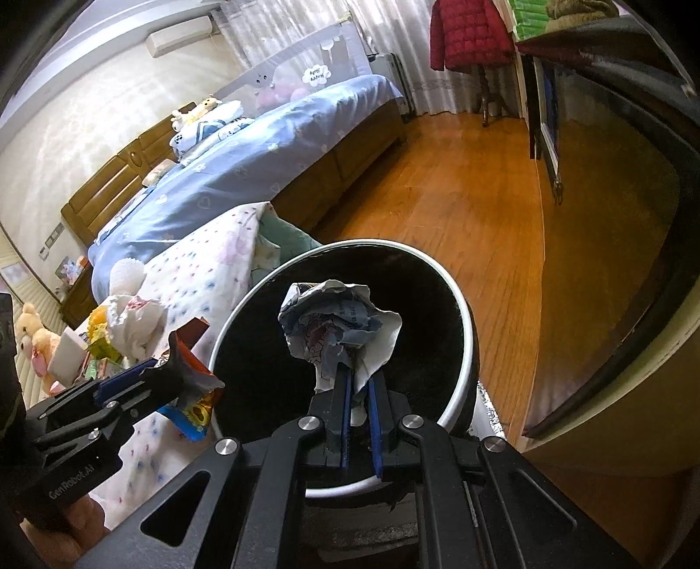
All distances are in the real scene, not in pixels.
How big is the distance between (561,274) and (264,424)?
1.433 feet

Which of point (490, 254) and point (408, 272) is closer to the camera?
point (408, 272)

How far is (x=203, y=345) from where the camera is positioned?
200 millimetres

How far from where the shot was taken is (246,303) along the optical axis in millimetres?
235

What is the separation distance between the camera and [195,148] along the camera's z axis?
1354mm

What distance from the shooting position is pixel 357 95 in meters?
1.040

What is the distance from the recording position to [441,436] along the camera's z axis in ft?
0.232

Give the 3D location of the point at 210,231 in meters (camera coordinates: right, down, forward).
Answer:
(-0.203, -0.098, 0.332)

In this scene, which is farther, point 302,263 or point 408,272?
point 302,263

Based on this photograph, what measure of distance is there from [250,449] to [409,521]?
1.078 feet

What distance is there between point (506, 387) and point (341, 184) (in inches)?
40.34

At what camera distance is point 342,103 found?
97.4cm

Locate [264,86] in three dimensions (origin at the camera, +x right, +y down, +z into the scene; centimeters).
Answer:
(-73.5, -174.1, 157.9)

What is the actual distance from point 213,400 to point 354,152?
1270 millimetres

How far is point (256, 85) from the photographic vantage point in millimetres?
1588

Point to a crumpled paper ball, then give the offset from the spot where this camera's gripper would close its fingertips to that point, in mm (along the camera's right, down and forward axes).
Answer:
(339,324), offset (-8, -26, -12)

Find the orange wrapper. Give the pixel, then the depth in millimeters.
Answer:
(192, 385), 128 millimeters

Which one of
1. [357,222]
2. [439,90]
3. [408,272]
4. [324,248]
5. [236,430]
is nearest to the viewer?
[236,430]

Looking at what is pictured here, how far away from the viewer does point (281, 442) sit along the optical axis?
0.067m
